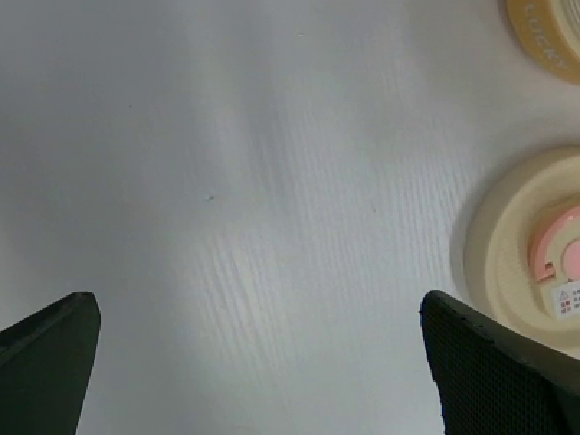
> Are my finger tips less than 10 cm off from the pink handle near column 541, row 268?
Nope
